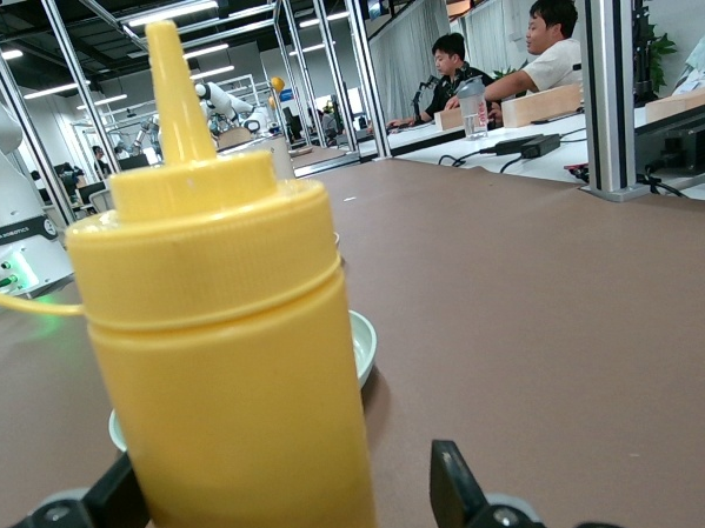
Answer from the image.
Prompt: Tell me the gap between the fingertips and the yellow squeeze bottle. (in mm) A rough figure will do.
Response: roughly 95 millimetres

